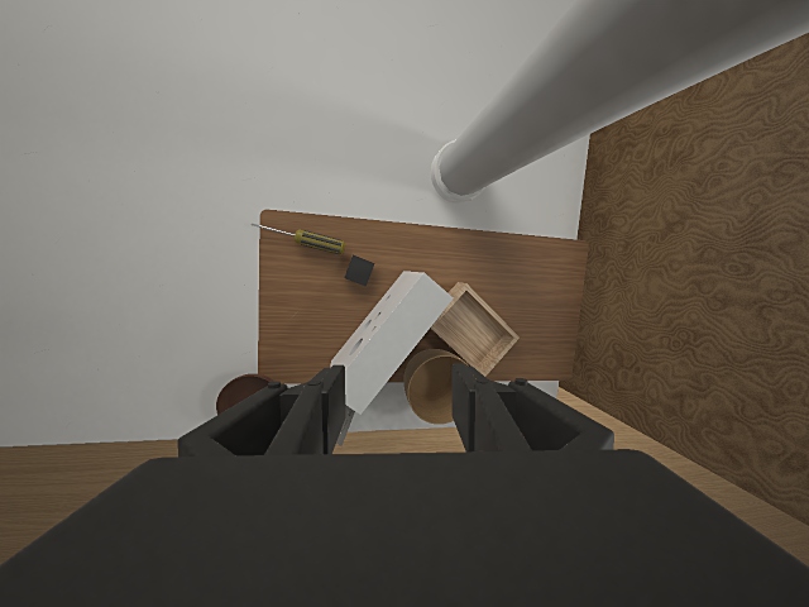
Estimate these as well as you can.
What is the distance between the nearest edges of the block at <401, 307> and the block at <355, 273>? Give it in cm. approximately 3.3 cm
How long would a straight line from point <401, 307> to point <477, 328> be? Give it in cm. approximately 19.7 cm
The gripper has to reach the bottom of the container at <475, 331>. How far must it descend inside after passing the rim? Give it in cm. approximately 2.9 cm
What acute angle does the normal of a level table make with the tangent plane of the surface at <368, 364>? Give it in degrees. approximately 90°
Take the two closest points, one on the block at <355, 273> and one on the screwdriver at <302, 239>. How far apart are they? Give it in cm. approximately 1.4 cm
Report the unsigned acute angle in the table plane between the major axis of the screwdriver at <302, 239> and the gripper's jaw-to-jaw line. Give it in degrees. approximately 14°
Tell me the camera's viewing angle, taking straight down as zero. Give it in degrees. approximately 13°
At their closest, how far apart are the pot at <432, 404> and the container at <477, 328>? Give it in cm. approximately 0.7 cm
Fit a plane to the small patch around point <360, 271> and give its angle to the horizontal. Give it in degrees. approximately 0°
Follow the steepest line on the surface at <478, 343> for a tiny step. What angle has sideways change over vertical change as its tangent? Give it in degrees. approximately 90°
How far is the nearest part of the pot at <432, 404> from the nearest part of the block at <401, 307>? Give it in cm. approximately 3.8 cm
